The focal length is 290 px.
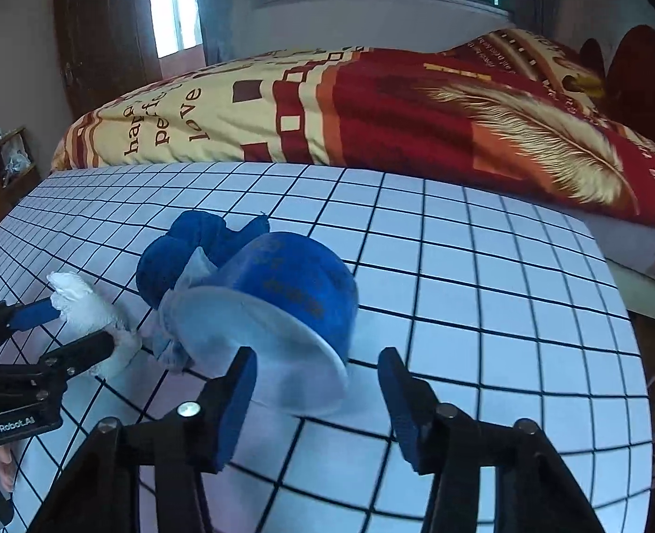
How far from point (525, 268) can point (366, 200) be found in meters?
0.160

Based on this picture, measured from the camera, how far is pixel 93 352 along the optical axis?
11.9 centimetres

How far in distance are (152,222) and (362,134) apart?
261mm

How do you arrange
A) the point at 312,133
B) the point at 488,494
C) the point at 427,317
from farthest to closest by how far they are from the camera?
the point at 312,133 > the point at 427,317 > the point at 488,494

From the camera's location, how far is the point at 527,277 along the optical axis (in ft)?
0.634

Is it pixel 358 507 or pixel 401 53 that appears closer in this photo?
pixel 358 507

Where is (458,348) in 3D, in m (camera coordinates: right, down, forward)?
(0.080, 0.049, 0.157)

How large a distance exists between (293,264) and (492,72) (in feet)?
2.520

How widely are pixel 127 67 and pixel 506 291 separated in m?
2.791

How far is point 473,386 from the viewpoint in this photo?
13.8 cm

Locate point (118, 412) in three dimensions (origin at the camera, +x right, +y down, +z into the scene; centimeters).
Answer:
(-13.2, 9.1, 12.9)

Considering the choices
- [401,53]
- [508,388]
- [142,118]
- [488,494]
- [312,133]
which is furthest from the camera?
[401,53]

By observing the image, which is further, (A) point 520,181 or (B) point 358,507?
(A) point 520,181

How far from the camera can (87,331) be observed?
0.455 ft

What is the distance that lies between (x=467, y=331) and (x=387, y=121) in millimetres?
253

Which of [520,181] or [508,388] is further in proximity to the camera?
[520,181]

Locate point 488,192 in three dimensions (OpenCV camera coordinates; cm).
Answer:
(18.3, -8.6, 28.6)

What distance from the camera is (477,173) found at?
29.0cm

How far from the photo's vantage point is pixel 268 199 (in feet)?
0.934

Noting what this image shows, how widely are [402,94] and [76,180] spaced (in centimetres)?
63.1

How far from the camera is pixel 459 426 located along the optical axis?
0.218 feet

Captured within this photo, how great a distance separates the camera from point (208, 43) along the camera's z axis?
1.349 meters

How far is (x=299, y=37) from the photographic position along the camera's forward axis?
137.6 centimetres
